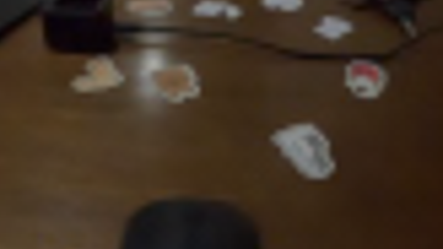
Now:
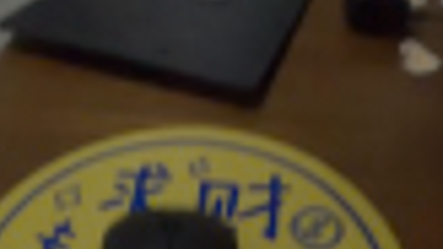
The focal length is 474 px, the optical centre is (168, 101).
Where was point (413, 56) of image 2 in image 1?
[94, 73]
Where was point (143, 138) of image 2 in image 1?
out of view
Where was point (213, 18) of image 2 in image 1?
out of view
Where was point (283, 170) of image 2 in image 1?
out of view
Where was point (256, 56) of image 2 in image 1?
out of view
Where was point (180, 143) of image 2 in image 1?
out of view
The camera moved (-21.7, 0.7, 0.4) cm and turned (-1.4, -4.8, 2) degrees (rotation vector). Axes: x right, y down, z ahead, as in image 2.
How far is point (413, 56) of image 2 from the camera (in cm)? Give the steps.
Match in image 1: (94, 73)
Lens distortion: too large to triangulate
Estimated depth ≈ 33.3 cm
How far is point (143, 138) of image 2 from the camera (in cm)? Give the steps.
Match in image 1: out of view, so can't triangulate
Estimated depth ≈ 28.5 cm
